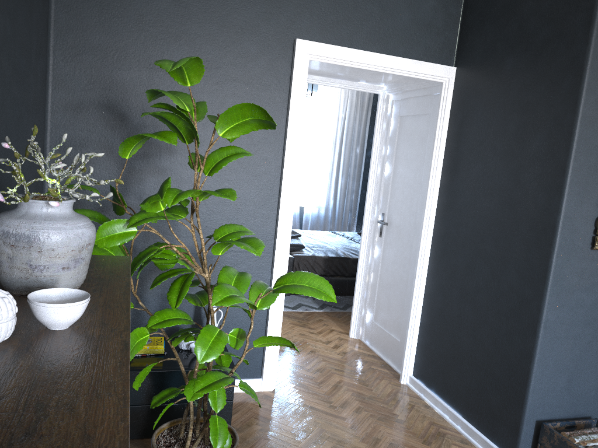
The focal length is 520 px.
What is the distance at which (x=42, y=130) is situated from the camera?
2761mm

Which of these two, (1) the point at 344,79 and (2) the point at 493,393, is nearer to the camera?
(2) the point at 493,393

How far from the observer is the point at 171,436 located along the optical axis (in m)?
2.32

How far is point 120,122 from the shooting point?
295cm

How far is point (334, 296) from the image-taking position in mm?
2088

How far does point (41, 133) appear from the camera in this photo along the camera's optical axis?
2.71m

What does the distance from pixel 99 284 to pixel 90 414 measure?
717mm

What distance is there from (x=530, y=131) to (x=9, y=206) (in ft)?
8.42

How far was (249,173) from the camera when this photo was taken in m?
3.22

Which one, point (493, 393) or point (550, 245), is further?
point (493, 393)

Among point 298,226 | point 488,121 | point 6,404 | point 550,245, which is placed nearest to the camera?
point 6,404

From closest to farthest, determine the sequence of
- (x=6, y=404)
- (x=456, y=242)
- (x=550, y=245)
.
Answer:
(x=6, y=404) → (x=550, y=245) → (x=456, y=242)

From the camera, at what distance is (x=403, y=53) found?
3.40m

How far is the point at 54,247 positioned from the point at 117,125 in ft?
6.22

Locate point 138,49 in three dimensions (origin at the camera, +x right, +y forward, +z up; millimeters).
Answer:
(-905, 2913, 1027)

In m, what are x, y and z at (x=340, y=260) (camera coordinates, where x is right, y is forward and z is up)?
(0.45, 5.56, -0.30)

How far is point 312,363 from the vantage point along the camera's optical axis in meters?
4.02

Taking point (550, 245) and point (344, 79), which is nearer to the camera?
point (550, 245)

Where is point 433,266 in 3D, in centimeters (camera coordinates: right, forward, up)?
(94, 363, -24)

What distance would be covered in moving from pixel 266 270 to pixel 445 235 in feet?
4.06

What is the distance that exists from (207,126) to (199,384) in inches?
65.5

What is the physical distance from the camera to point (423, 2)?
133 inches

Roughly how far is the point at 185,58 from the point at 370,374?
2.87m
